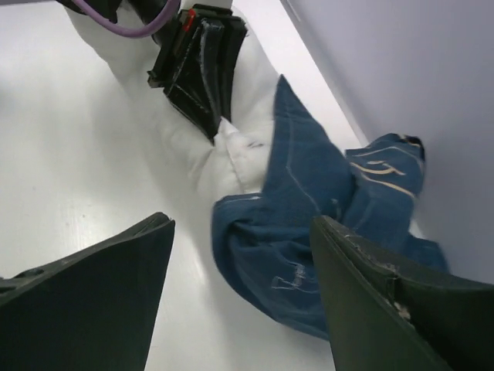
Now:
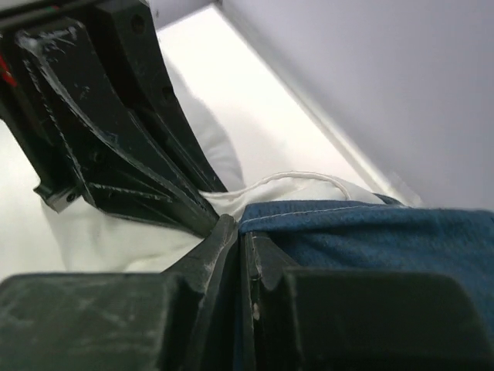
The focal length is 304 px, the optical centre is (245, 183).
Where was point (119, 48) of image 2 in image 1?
moved
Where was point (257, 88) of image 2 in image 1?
[301, 55]
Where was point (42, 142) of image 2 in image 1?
moved
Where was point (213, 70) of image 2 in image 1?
[267, 30]
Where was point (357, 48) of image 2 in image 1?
[401, 36]
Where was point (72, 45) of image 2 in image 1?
moved
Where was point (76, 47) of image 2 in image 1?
moved
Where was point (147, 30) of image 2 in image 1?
moved
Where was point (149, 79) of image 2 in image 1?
moved
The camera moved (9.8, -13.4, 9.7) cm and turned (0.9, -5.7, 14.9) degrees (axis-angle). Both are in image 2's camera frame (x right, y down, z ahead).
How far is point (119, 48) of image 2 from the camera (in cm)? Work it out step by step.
In image 1: it moved, so can't triangulate
Depth ≈ 12.3 cm
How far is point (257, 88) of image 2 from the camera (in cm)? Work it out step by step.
In image 1: (301, 55)
Lens distortion: small
Without the rotation = (301, 55) rotated by (-0.9, 5.7, -14.9) degrees = (297, 44)
Disparity in y = 44 - 88 = -44 px
Pixels from centre = 44 - 183 = -139 px
Depth = (focal length × move down - pixels from centre × move ahead) / disparity = (304 × (-13.4) - (-139) × 9.7) / (-44) = (-4073.6 - (-1348.3)) / (-44) = -2725.3 / (-44) = 61.9 cm
